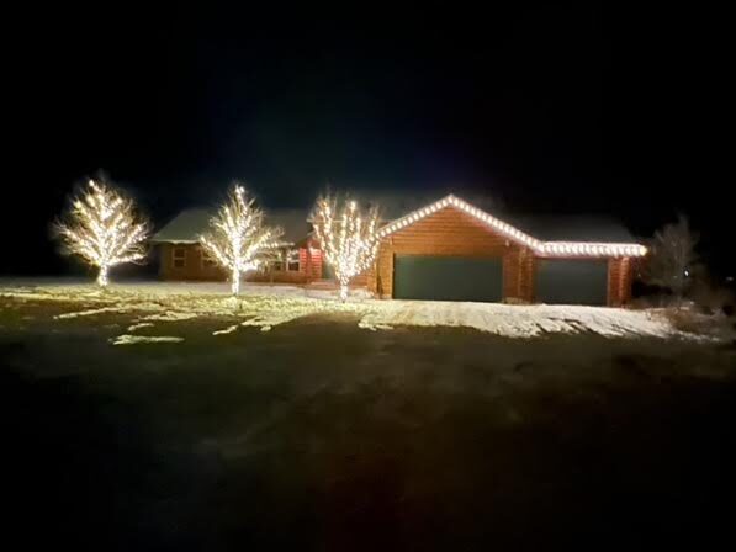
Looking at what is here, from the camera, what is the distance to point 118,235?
2992 cm

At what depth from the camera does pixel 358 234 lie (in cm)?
2560

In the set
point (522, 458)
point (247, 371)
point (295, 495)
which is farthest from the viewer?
point (247, 371)

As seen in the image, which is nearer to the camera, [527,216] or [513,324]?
[513,324]

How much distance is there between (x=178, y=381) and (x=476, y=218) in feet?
63.5

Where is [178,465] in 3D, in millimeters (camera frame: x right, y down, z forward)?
(-1903, 1898, 6049)

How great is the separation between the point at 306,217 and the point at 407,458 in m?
30.8

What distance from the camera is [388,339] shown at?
14612mm

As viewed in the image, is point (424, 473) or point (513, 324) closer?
point (424, 473)

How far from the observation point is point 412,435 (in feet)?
23.2

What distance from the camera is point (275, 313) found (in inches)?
773

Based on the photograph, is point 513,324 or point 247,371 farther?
point 513,324

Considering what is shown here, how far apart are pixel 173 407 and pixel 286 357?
379 cm

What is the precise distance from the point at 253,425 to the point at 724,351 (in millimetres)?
12031

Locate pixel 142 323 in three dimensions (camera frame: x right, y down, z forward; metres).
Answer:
(-6.04, 1.27, 16.16)

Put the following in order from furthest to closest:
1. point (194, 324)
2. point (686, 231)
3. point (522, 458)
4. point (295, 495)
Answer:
point (686, 231)
point (194, 324)
point (522, 458)
point (295, 495)

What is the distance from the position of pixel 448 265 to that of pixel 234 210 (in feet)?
32.5

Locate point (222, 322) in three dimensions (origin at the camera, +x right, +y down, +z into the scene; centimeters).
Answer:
(-409, 130, 1695)

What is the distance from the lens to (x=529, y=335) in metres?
16.0

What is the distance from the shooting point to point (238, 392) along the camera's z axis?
8944 mm

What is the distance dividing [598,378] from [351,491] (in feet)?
21.7

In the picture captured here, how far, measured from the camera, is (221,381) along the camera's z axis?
31.4ft

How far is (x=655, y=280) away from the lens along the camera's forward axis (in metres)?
28.1
